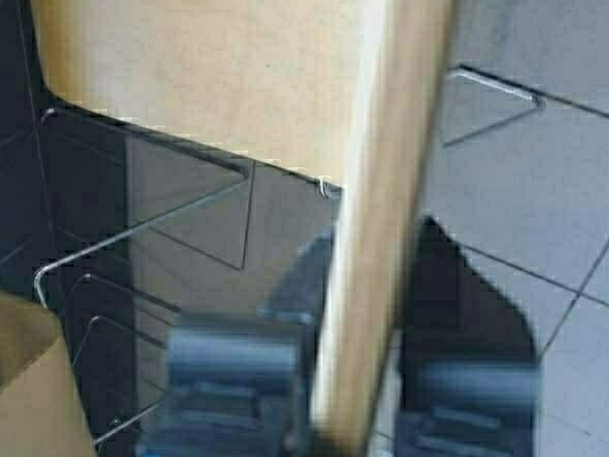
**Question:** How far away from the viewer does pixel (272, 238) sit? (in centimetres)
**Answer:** I'd say 121.7 cm.

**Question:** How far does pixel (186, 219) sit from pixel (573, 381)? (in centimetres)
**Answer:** Estimated: 73.6 cm.

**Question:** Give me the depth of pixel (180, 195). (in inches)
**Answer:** It's 47.8 in away.

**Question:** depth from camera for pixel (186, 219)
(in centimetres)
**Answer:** It's about 126.3 cm away.

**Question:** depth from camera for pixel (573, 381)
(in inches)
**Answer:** 42.5 in, roughly.

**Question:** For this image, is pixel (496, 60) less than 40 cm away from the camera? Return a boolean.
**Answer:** false

